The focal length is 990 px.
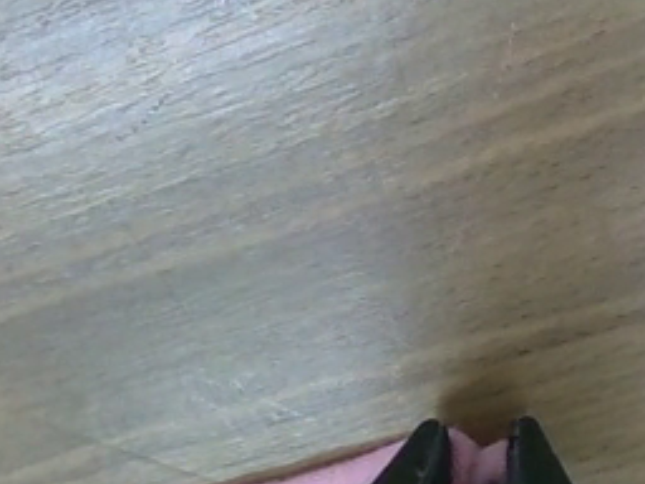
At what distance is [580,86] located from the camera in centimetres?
12.8

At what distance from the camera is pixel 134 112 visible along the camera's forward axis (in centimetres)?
14.5

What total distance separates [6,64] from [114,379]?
0.049m

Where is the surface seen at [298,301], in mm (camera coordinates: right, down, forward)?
(-3, 9, 149)

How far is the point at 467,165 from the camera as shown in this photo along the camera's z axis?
0.135 m

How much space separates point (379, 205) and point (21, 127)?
51 mm

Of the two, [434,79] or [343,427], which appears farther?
[343,427]

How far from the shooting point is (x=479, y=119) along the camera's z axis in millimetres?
133

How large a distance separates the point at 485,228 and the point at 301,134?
0.028m

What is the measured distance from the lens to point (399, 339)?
0.147 m

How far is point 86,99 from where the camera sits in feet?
0.479

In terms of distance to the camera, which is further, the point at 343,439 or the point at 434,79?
the point at 343,439

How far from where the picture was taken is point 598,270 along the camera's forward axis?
5.34 inches

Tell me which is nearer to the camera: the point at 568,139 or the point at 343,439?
the point at 568,139

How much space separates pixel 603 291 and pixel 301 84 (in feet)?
0.166

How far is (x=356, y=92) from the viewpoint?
136 millimetres

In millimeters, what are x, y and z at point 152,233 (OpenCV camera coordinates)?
(-24, -1, 151)

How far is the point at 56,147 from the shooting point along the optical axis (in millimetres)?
150

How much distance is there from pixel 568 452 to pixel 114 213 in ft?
0.248

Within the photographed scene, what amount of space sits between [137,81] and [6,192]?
0.027 m

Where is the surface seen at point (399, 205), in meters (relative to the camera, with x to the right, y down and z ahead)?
(0.011, -0.005, 0.140)
